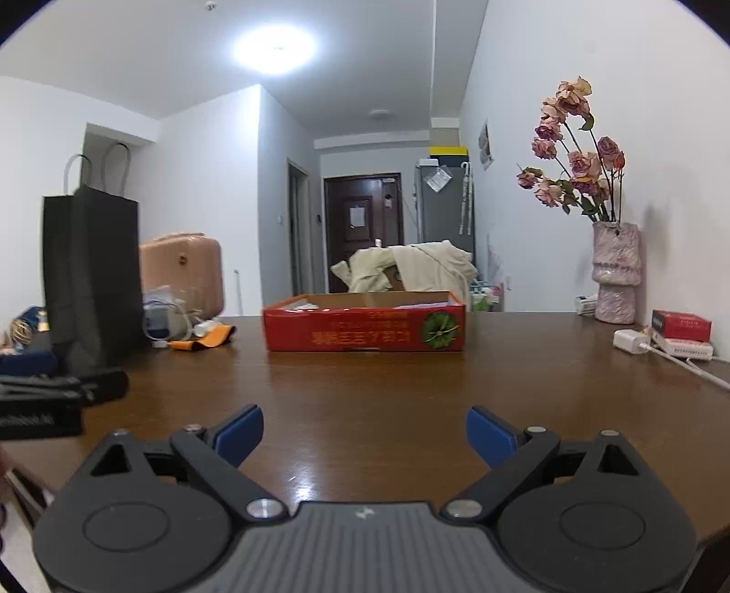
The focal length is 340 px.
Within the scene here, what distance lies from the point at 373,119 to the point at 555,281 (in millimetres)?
3619

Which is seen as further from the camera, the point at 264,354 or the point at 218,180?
the point at 218,180

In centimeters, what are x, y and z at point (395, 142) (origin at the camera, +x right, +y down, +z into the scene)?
(40.0, -266.7, 431.3)

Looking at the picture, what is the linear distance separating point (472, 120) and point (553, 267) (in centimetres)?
209.2

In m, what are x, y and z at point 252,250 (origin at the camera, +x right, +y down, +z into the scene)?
(-1.064, -0.727, 2.937)

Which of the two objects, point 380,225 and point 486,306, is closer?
point 486,306

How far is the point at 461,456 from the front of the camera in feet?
0.780

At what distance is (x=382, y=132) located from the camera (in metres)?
4.233

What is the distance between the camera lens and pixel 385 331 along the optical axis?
524 mm

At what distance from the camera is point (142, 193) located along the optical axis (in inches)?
115.94

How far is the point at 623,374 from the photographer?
1.150 ft

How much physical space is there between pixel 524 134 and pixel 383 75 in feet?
6.738

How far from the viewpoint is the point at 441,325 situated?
1.672 ft

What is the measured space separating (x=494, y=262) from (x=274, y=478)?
95.30 inches

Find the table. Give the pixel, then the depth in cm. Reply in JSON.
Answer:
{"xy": [365, 402], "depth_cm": 34.8}

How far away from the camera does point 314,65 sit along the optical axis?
2.351 metres

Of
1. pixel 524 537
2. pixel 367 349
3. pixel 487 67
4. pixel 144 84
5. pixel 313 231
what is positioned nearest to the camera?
pixel 524 537

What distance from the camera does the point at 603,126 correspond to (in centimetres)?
64.4
